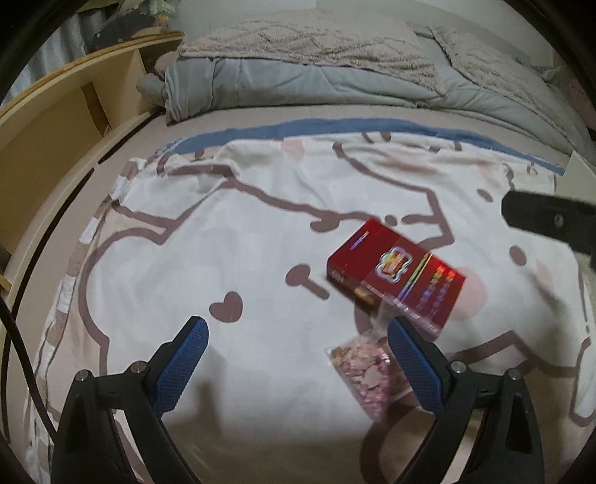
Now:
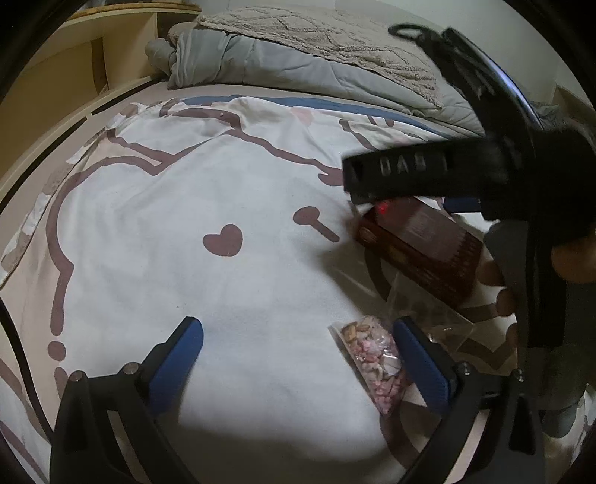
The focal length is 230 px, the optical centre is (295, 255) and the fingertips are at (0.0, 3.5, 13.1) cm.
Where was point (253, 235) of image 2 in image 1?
[251, 300]
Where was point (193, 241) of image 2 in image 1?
[202, 311]
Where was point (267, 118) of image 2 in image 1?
[258, 162]
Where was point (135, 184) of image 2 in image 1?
[145, 257]
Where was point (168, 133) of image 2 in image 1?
[167, 195]
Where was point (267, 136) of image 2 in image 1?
[260, 181]
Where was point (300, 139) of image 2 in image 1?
[291, 180]
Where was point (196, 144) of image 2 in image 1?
[194, 204]
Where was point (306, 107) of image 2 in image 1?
[297, 136]
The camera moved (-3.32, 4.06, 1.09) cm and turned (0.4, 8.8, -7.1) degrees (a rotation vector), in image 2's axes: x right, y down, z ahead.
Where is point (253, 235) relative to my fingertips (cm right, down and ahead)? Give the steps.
Match in image 1: (251, 300)
Lens distortion: small
With the camera's turn undone = (251, 300) rotated by (-0.4, -8.8, 7.1) degrees = (207, 295)
Parallax in y = 295 - 235 = 60 px
Pixels from centre = 295 - 255 = 40 px
Depth = (focal length × move down - pixels from centre × move ahead) / parallax = (230 × 4.06 - 40 × 1.09) / 60 = (933.8 - 43.6) / 60 = 890.2 / 60 = 14.8 cm
Right of the camera = (x - centre x) × depth / focal length = (253 - 295) × 14.8 / 230 = -2.7 cm
Down from the camera = (y - centre y) × depth / focal length = (235 - 255) × 14.8 / 230 = -1.3 cm
From the fingertips = (right, down, depth) - fingertips = (-2.7, -1.3, 14.8) - (0.0, 3.5, 13.1) = (-2.7, -4.8, 1.7) cm
If I closed now, would that point be between the fingertips? no
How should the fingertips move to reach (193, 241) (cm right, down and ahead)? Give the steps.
Match in image 1: (202, 311)
Lens distortion: too large to triangulate
Depth ≈ 13.0 cm
Right of the camera ≈ -6.2 cm
Down from the camera ≈ -0.8 cm
From the fingertips = (right, down, depth) - fingertips = (-6.2, -0.8, 13.0) - (0.0, 3.5, 13.1) = (-6.2, -4.3, -0.1) cm
If I closed now, would that point be between the fingertips? no
